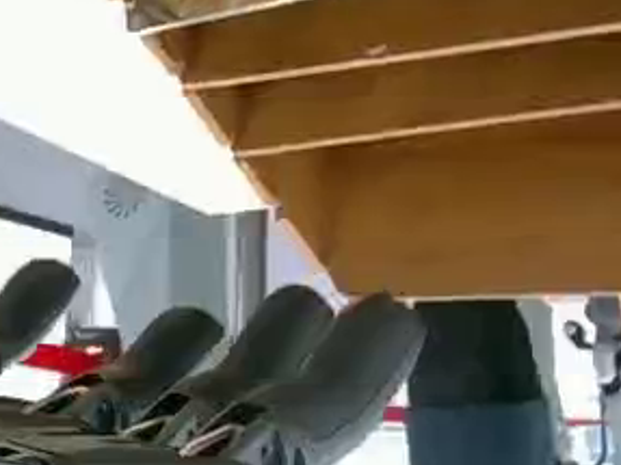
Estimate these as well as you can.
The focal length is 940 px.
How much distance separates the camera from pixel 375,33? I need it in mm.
Roughly 202mm
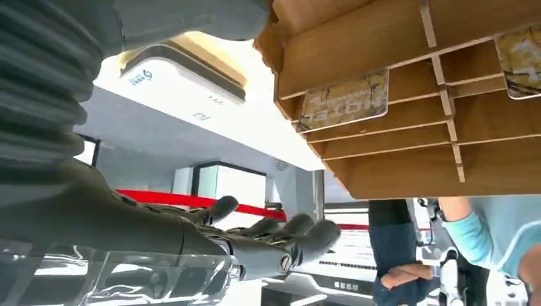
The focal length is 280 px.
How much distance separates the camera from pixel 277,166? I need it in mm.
Roughly 1702mm
